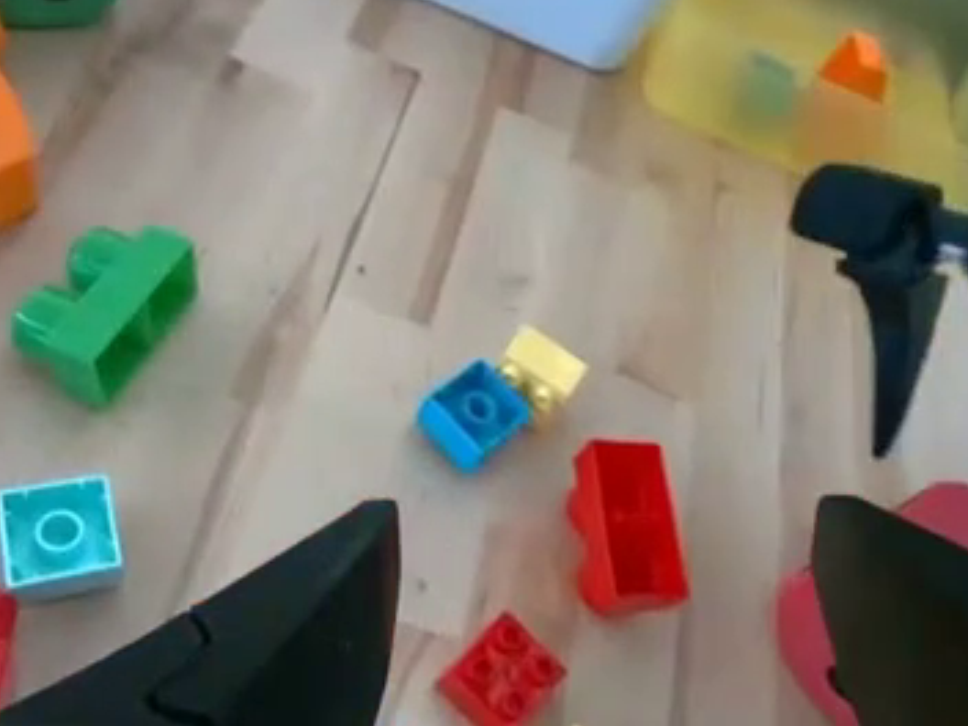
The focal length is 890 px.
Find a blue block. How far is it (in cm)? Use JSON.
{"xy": [61, 521], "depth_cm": 28.0}
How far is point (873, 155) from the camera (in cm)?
52.3
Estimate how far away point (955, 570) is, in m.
0.083
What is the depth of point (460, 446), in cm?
34.8
